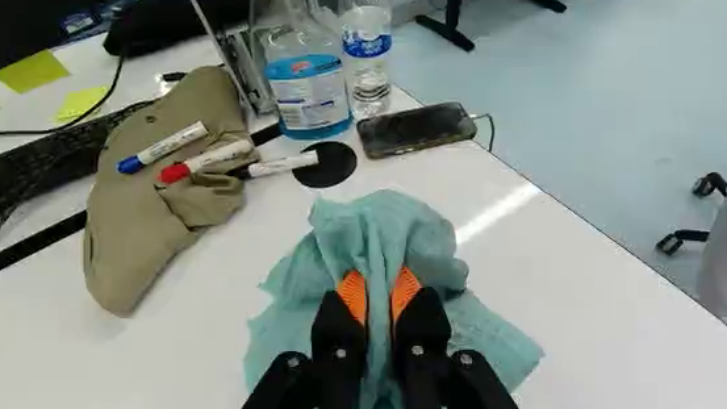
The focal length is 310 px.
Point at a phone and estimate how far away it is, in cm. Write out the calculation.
Location: (395, 134)
Edges: (362, 140), (469, 117)
Size in pixels = √((469 - 362)² + (140 - 117)²) = 109 px
True size ≈ 15.9 cm
Distance = focal length × true size / size in pixels = 310 × 15.9 / 109 = 45.2 cm
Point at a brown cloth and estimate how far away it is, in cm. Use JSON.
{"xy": [143, 220], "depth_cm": 36.5}
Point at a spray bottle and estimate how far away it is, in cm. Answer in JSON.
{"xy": [295, 50], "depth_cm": 36.6}
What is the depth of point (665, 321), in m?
0.283
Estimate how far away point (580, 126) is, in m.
1.610
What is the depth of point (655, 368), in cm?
26.2
